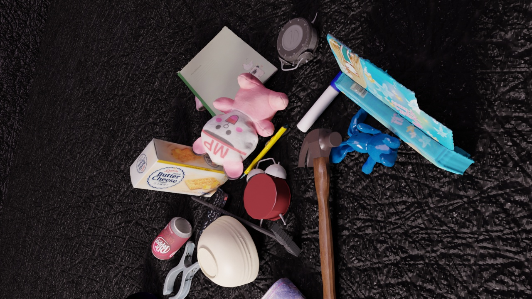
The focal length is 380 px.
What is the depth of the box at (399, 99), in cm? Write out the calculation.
Opposite edges: (330, 48), (473, 161)
Real size ≈ 26.4 cm
Apparent size = √((473 - 330)² + (161 - 48)²) = 182 px
Distance = focal length · real size / apparent size = 380 · 26.4 / 182 = 55.1 cm
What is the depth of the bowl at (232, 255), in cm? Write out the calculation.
Opposite edges: (227, 215), (227, 287)
Real size ≈ 14.8 cm
Apparent size = 287 - 215 = 72 px
Distance = focal length · real size / apparent size = 380 · 14.8 / 72 = 78.1 cm
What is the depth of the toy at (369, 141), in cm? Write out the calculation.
Opposite edges: (366, 111), (332, 163)
Real size ≈ 10.1 cm
Apparent size = √((366 - 332)² + (163 - 111)²) = 62 px
Distance = focal length · real size / apparent size = 380 · 10.1 / 62 = 61.9 cm
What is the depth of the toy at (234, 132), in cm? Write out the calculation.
Opposite edges: (285, 94), (225, 174)
Real size ≈ 21.3 cm
Apparent size = √((285 - 225)² + (174 - 94)²) = 100 px
Distance = focal length · real size / apparent size = 380 · 21.3 / 100 = 80.9 cm
